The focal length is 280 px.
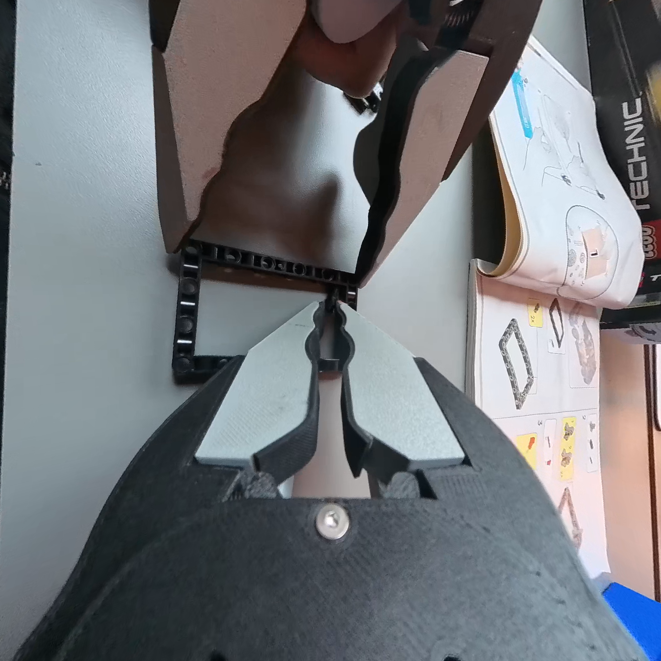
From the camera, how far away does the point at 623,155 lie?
0.974 feet

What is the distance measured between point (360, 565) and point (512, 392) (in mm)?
224

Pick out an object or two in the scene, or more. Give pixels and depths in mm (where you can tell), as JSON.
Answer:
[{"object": "pale grey table", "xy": [82, 179], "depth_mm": 110}, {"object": "small black pin", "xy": [333, 300]}]

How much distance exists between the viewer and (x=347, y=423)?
7.5 cm

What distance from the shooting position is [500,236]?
0.229 m

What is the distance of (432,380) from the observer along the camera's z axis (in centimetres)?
8.6

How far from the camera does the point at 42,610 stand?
10.0 centimetres

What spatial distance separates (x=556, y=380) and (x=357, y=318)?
236mm

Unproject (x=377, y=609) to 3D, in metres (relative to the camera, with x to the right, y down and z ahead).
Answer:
(0.007, 0.040, 0.040)

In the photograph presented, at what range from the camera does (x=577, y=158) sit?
10.15 inches

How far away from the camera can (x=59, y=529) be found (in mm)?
103

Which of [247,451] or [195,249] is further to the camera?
[195,249]

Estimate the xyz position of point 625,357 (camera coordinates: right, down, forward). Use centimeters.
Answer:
(35.2, 3.2, 33.1)

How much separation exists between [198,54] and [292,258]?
0.084 m

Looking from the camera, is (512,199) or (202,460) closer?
(202,460)

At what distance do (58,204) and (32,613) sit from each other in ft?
0.491

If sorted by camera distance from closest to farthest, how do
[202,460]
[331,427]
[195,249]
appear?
[202,460]
[195,249]
[331,427]

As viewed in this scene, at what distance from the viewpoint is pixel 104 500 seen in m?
0.109
